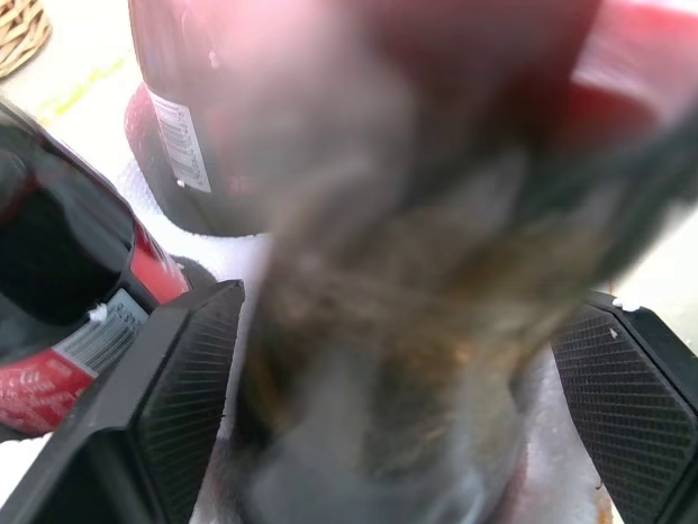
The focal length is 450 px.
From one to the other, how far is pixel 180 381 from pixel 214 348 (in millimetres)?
15

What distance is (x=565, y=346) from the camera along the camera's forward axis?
0.297ft

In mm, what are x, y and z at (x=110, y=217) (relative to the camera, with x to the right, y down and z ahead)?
(-48, -9, 88)

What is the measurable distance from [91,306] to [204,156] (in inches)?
2.48

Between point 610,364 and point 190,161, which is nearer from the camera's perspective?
point 610,364

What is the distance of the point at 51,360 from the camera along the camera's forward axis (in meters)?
0.08

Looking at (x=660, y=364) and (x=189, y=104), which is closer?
(x=660, y=364)

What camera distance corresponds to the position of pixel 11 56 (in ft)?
0.98

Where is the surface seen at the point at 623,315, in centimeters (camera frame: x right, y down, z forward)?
(4.7, 0.9, 7.6)

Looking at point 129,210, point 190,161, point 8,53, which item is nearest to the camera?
point 129,210

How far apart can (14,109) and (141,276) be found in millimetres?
37

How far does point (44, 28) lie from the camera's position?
1.053 feet

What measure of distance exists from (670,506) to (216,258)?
124 millimetres

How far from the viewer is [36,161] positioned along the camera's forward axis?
74mm

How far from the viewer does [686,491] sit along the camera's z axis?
0.199ft

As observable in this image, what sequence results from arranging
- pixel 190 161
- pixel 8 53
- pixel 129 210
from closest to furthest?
pixel 129 210 → pixel 190 161 → pixel 8 53

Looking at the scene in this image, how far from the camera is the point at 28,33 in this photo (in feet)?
1.01

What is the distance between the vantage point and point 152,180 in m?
0.14

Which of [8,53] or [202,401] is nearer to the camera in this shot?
[202,401]

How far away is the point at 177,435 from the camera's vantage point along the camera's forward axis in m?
0.07

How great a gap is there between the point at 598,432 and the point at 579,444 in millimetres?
15

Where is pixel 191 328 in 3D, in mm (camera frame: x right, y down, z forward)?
(-26, 11, 75)
